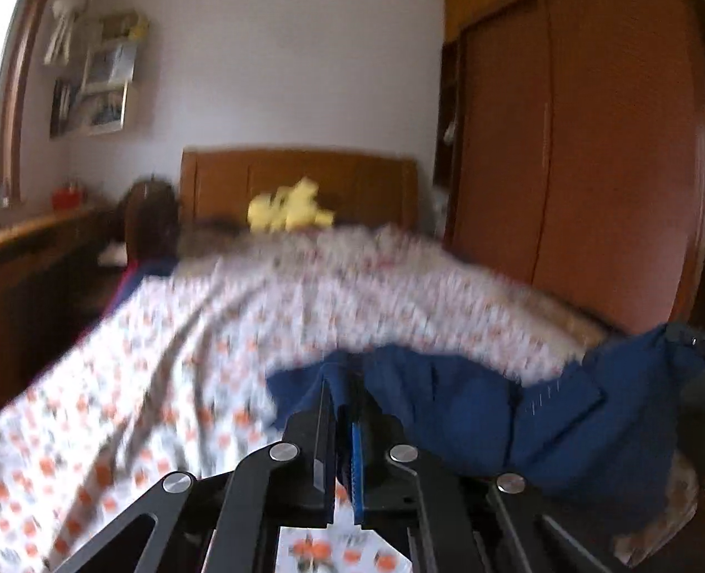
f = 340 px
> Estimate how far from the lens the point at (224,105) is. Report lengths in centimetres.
It's roughly 180.7 centimetres from the lens.
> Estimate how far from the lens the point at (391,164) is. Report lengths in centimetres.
It's roughly 211.9 centimetres from the lens.
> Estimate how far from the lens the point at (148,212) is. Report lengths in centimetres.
It's roughly 122.6 centimetres from the lens.
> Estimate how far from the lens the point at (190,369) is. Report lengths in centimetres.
It's roughly 60.6 centimetres from the lens.
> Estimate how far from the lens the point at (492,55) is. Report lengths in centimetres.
It's roughly 138.1 centimetres from the lens.
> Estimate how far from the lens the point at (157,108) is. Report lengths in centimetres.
It's roughly 168.9 centimetres from the lens.
